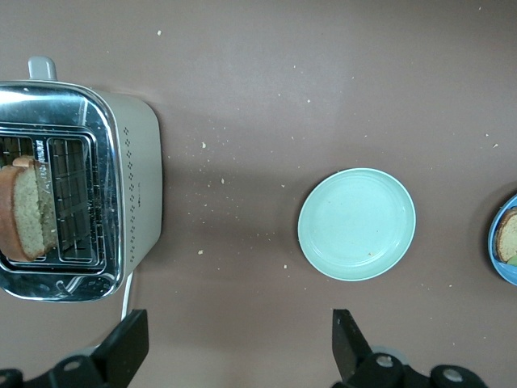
Q: how far left-right is the toaster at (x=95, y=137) relative to the hand
Use a full sentence.
A: Laterally, the toaster lies away from the gripper tips by 161 millimetres left.
Q: How far must the arm move sideways so the gripper is aligned with the blue plate at (x=358, y=218)? Use a full sentence.
A: The side offset from the fingertips to the blue plate at (x=358, y=218) works out to 176 millimetres right.
Q: offset fingertips→the bread slice at (x=27, y=218), gripper frame, all three axes
Use a full sentence.
A: To land the fingertips on the bread slice at (x=27, y=218), translate the gripper 227 millimetres left, 27 millimetres up and 154 millimetres forward.
Q: Still short of the blue plate at (x=358, y=218) after the jaws advance 200 millimetres straight ahead?
A: yes
Q: Please report the distance between the lens and the toaster. Use a full sentence.
A: The camera's distance to the toaster comes out to 322 millimetres.
